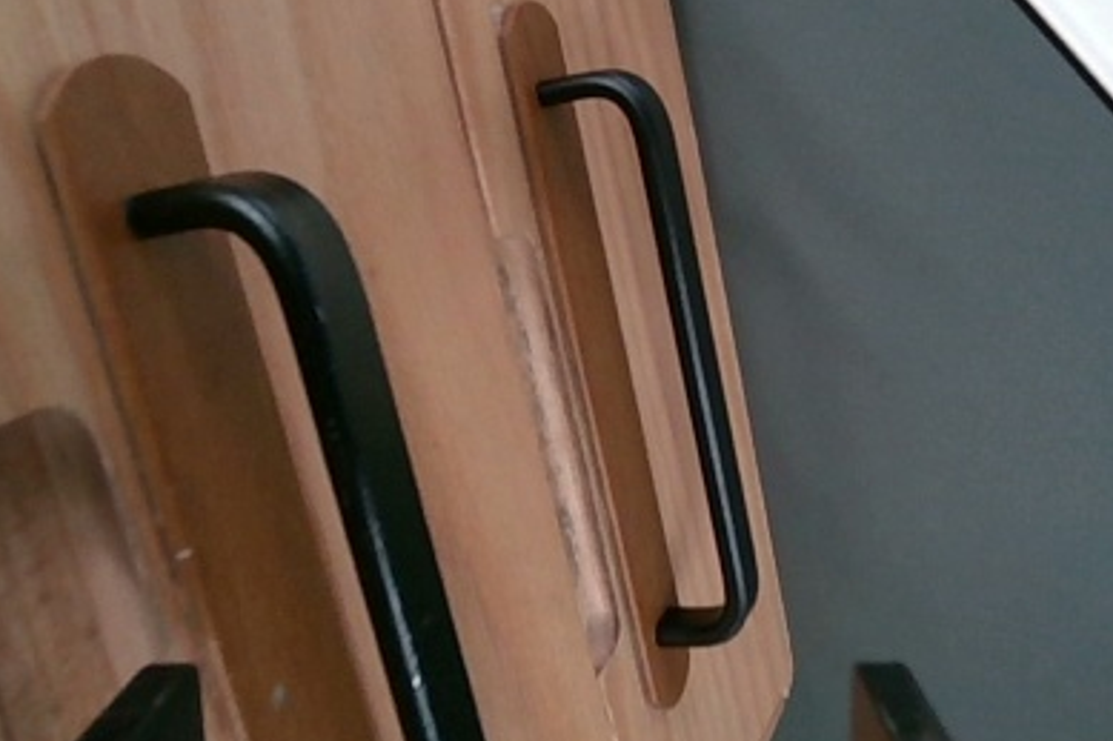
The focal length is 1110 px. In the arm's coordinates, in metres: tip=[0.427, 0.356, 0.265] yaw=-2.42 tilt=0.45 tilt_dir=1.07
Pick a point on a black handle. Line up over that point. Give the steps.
Black handle: pixel (708, 625)
Going straight down, the gripper lands at: (881, 246)
Gap right in the image ≈ -0.023 m
Gap up in the image ≈ -0.086 m
Image right, in the arm's axes = (cos(yaw), sin(yaw)) = (cos(-2.42), sin(-2.42)) = (-0.751, -0.661)
Image up, in the arm's axes = (-sin(yaw), cos(yaw)) = (0.661, -0.751)
Move = gap right * image right + gap up * image up = -0.023 * (-0.751, -0.661) + (-0.086) * (0.661, -0.751) = (-0.040, 0.080) m
New position = tip + move = (0.427, 0.356) + (-0.040, 0.080) = (0.387, 0.436) m
Length of the move = sqrt((-0.040)^2 + 0.080^2) = 0.089 m
Lined up before the move (within 0.02 m)? 0.089 >= 0.02, so no
